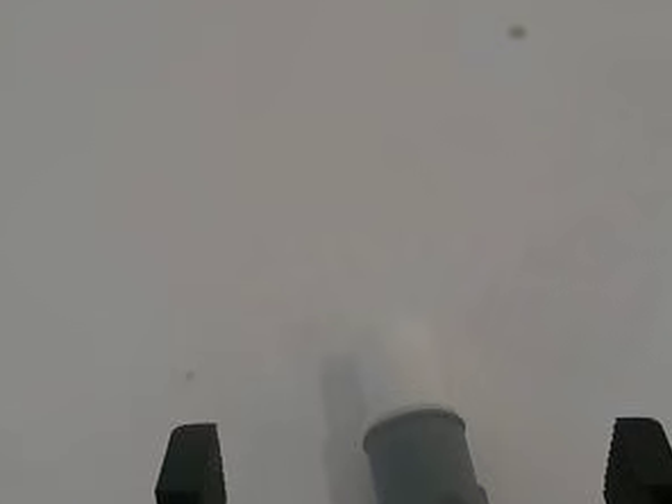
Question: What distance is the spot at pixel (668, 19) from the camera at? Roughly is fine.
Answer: I'd say 0.33 m.

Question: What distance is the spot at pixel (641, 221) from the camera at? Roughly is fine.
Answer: I'd say 0.28 m.

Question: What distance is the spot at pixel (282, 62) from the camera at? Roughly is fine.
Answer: I'd say 0.33 m.

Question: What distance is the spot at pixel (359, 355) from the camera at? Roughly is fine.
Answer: I'd say 0.27 m.

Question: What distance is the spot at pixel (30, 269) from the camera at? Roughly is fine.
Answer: I'd say 0.29 m.

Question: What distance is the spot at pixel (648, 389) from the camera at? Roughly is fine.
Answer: I'd say 0.25 m.

